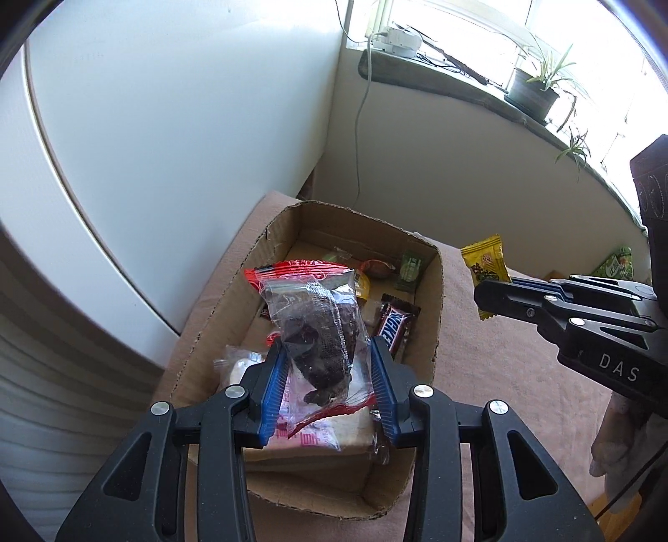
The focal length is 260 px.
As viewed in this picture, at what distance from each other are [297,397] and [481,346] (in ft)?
0.837

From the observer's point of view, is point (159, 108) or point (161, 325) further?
point (161, 325)

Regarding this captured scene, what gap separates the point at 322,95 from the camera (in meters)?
0.452

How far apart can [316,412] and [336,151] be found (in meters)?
0.686

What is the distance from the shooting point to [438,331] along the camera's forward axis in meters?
0.197

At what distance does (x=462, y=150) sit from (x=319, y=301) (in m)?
0.655

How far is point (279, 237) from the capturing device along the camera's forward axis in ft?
0.851

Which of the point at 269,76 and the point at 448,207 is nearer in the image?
the point at 269,76

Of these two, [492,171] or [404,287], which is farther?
[492,171]

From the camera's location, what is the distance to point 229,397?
7.3 cm

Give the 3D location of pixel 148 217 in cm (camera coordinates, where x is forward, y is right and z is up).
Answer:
(14.8, -13.0, 4.3)

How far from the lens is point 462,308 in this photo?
0.934ft

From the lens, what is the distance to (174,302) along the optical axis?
0.692 ft

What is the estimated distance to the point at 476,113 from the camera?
452mm

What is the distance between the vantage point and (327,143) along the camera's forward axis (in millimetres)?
639

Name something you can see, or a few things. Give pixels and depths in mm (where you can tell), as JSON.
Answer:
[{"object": "cardboard box", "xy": [434, 316], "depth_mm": 215}, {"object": "clear red-edged snack bag", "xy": [321, 329]}]

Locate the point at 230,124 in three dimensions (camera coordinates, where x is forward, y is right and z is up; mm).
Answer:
(207, -97, 150)

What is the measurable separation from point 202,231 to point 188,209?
0.124ft
